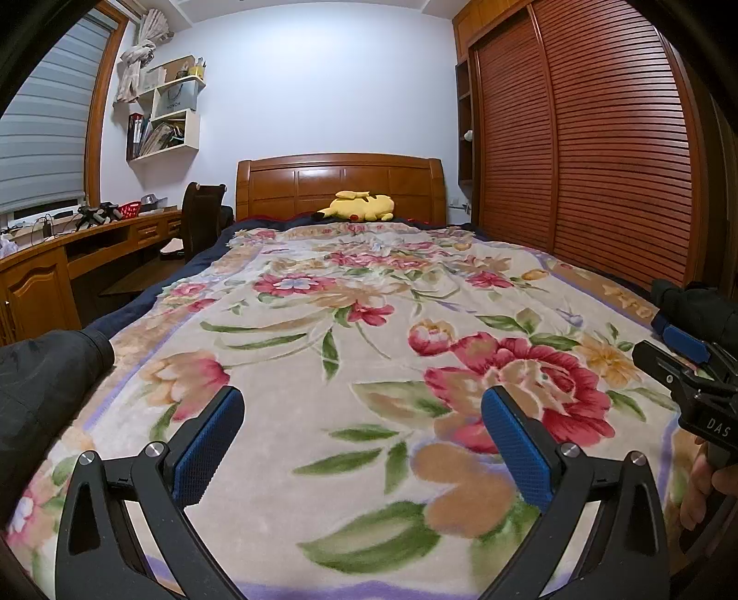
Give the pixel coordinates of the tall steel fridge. This image doesn't seem to have a tall steel fridge in it.
